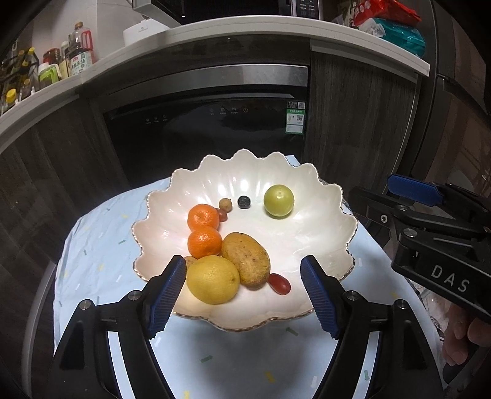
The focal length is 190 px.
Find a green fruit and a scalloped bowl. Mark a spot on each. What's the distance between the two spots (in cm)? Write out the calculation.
Green fruit: pixel (278, 200), depth ~ 27.0 cm
Scalloped bowl: pixel (318, 229), depth ~ 25.5 cm
Offset across the image ~ 7.0 cm
Depth offset = 27.0 - 25.5 = 1.5 cm
Distance = sqrt(offset across the image**2 + depth offset**2) = sqrt(7.0**2 + 1.5**2) = 7.2 cm
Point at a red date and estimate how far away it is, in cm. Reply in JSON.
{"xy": [276, 281], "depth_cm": 20.5}
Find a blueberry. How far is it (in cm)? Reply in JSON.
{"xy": [244, 201], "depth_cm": 30.9}
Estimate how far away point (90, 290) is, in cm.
20.5
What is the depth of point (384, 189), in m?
0.504
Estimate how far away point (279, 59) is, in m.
0.308
